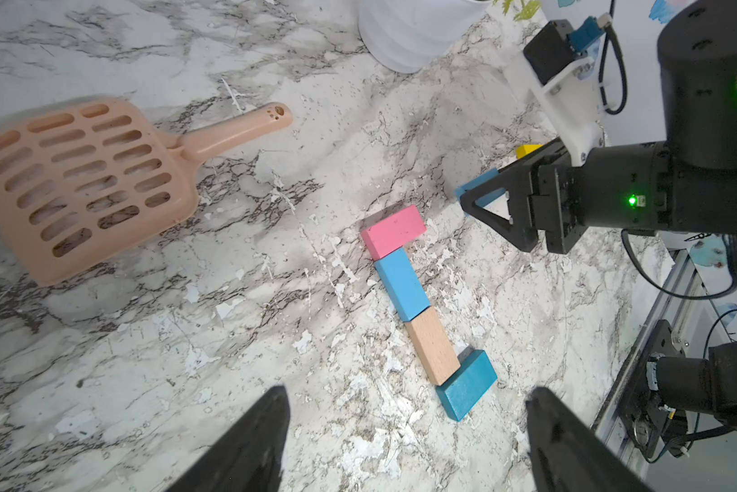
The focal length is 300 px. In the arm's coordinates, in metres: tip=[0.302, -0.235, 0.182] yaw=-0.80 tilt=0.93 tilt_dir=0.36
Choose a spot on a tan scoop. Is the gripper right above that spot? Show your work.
Tan scoop: pixel (85, 183)
Spot straight below the gripper: (301, 368)
Offset right in the image ≈ -0.144 m
Offset up in the image ≈ 0.101 m
Image right, in the arm's axes = (cos(yaw), sin(yaw)) = (cos(-0.80), sin(-0.80)) = (0.697, -0.717)
Image up, in the arm's axes = (-sin(yaw), cos(yaw)) = (0.717, 0.697)
Move = offset right * image right + offset up * image up = -0.144 * (0.697, -0.717) + 0.101 * (0.717, 0.697) = (-0.028, 0.174) m
Goal = tip + move = (0.302, -0.235) + (-0.028, 0.174) = (0.274, -0.061) m
Distance to move = sqrt((-0.028)^2 + 0.174^2) = 0.176 m
Lined up (within 0.02 m)? 0.176 >= 0.02, so no
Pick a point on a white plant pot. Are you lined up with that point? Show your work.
White plant pot: pixel (414, 19)
Spot straight below the gripper: (301, 368)
Offset right in the image ≈ 0.053 m
Offset up in the image ≈ 0.282 m
Image right, in the arm's axes = (cos(yaw), sin(yaw)) = (cos(-0.80), sin(-0.80)) = (0.697, -0.717)
Image up, in the arm's axes = (-sin(yaw), cos(yaw)) = (0.717, 0.697)
Move = offset right * image right + offset up * image up = 0.053 * (0.697, -0.717) + 0.282 * (0.717, 0.697) = (0.239, 0.159) m
Goal = tip + move = (0.302, -0.235) + (0.239, 0.159) = (0.541, -0.076) m
Distance to move = sqrt(0.239^2 + 0.159^2) = 0.287 m
Lined up (within 0.02 m)? 0.287 >= 0.02, so no
